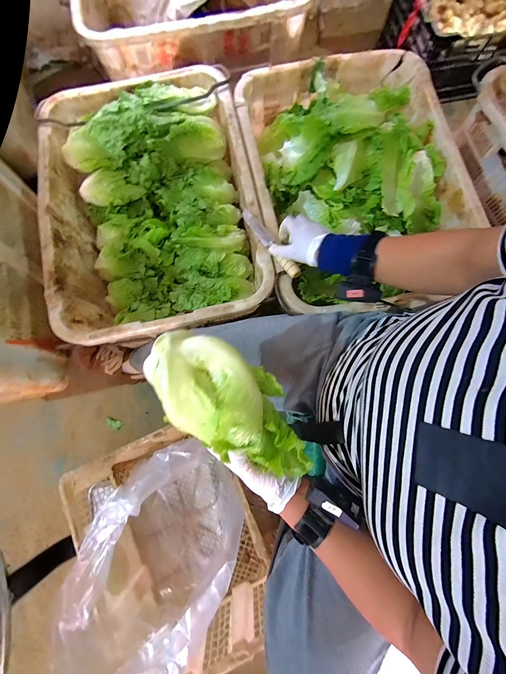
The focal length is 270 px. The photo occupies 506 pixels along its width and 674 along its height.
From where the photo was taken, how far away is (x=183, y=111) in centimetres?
69.1

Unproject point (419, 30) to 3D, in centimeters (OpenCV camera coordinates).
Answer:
(58.8, -107.9, 94.4)

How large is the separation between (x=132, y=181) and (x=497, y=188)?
3.189 feet

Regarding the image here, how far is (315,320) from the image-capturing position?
503 mm

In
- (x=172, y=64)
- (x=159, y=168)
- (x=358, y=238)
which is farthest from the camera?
(x=172, y=64)

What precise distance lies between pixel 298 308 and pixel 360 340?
159 millimetres

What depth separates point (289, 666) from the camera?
0.349 meters

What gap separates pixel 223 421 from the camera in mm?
316

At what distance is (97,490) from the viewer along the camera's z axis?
2.192 feet

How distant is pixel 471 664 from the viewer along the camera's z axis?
6.60 inches

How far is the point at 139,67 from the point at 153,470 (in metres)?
1.113

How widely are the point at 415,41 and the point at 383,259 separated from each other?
1187 mm

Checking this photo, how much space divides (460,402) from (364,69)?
947mm

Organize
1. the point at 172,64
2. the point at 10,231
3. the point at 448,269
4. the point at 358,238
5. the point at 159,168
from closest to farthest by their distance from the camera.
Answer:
the point at 448,269, the point at 358,238, the point at 10,231, the point at 159,168, the point at 172,64

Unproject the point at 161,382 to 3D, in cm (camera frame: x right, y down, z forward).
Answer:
(-11.1, 5.6, 32.4)

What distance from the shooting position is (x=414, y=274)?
1.247 ft

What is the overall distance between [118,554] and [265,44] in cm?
149.4

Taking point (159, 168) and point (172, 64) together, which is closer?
point (159, 168)

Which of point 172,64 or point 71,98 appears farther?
point 172,64

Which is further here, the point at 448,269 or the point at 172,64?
the point at 172,64

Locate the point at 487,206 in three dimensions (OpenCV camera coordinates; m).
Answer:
(0.671, -0.373, 0.761)

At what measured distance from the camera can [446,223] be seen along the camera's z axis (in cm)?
67.0

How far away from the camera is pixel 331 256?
44.5 centimetres
